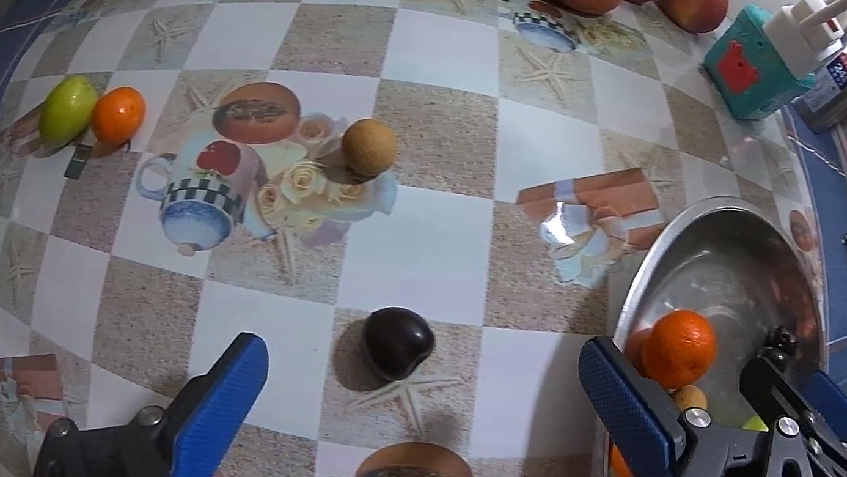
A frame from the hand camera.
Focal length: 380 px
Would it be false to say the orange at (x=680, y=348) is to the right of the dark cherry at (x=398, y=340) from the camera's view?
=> no
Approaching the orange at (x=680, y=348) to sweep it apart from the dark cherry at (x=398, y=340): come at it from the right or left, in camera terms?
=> left
